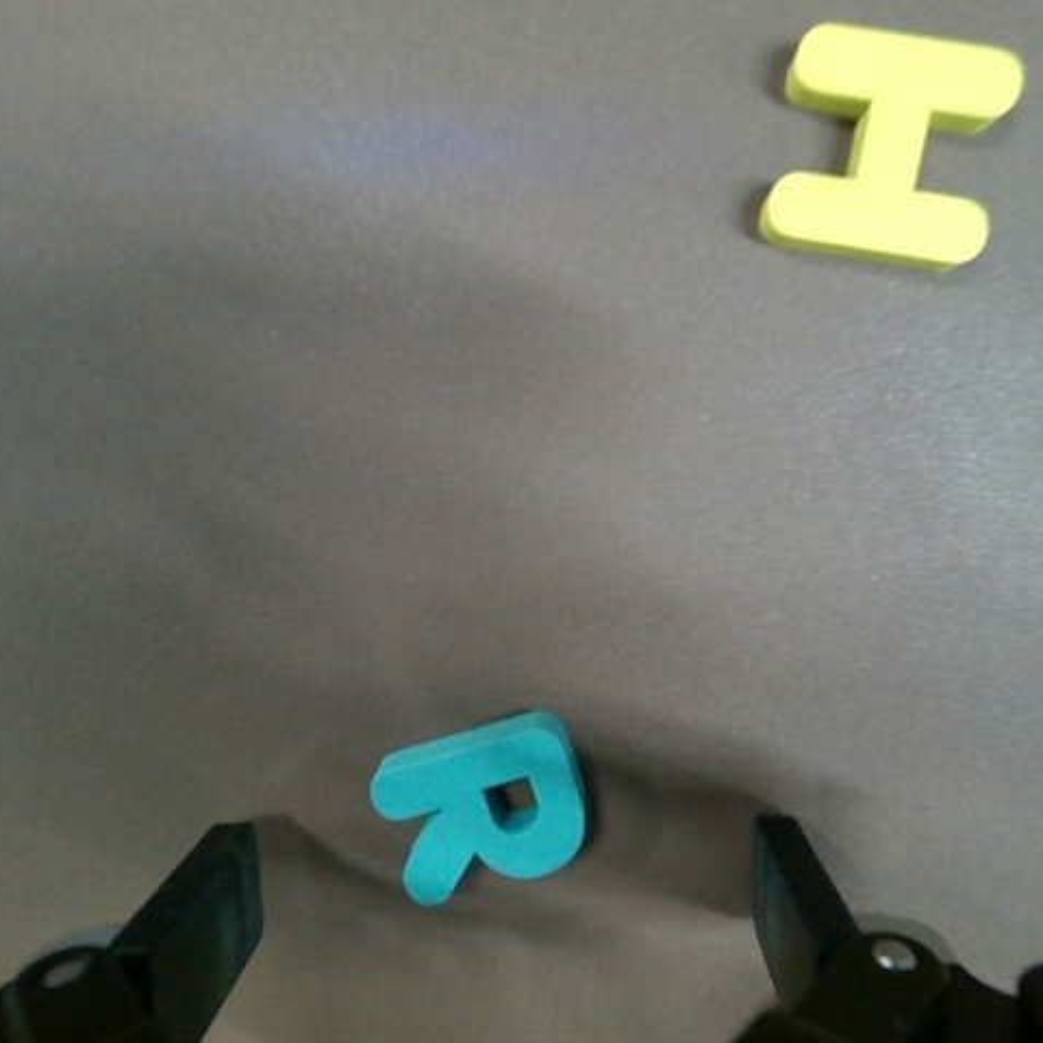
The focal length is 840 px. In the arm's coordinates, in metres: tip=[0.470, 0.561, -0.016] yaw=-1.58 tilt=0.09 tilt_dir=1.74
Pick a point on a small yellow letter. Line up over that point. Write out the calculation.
Small yellow letter: pixel (902, 85)
Where the gripper would land: (507, 831)
Error right in the image ≈ 0.062 m
Error up in the image ≈ 0.126 m
Image right, in the arm's axes = (cos(yaw), sin(yaw)) = (cos(-1.58), sin(-1.58)) = (-0.009, -1.000)
Image up, in the arm's axes = (-sin(yaw), cos(yaw)) = (1.000, -0.009)
Move = error right × image right + error up × image up = 0.062 × (-0.009, -1.000) + 0.126 × (1.000, -0.009) = (0.125, -0.063) m
Target = tip + move = (0.470, 0.561) + (0.125, -0.063) = (0.595, 0.498) m
Distance to move = √(0.125² + (-0.063)²) = 0.140 m
Lined up before the move (within 0.02 m)? 0.140 ≥ 0.02, so no
